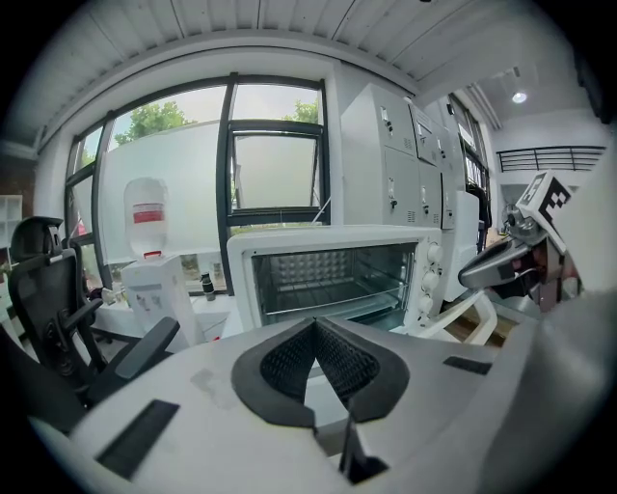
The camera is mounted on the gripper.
Q1. Is the separation between the spot at pixel (283,158) and the camera under 700 mm? Answer in JSON.
A1. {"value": false}

Q2. Compare the depth of the oven seen at (338,274) and the spot at pixel (251,150). Which is farther? Answer in JSON.
A2. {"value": "spot at pixel (251,150)"}

Q3. What's the straight distance from the oven seen at (338,274) over to the spot at pixel (237,220), in millimetres? Answer in JSON.
A3. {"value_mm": 994}

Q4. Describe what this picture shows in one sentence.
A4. A wide-angle view past a gripper's dark jaws shows a white toaster oven in front of windows, with a water dispenser and an office chair to the left and lockers behind.

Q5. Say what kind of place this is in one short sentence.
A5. It is an indoor room that looks like an office or workspace, with large windows.

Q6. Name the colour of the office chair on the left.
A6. Black

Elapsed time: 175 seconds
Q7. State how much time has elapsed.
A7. The elapsed time is 175 seconds.

